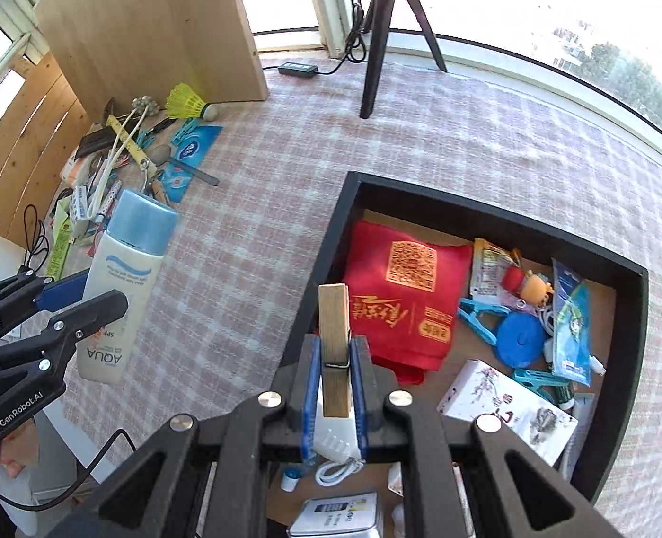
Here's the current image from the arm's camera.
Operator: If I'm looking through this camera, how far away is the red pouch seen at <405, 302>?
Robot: About 195 mm
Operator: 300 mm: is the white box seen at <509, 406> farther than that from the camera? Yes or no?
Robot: No
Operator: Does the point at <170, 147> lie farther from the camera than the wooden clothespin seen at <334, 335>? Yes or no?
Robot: Yes
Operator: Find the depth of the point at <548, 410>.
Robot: About 157 mm
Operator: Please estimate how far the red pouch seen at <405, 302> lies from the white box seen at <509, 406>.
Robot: About 114 mm
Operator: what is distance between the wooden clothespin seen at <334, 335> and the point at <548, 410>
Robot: About 189 mm
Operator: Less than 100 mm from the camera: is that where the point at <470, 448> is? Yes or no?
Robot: Yes
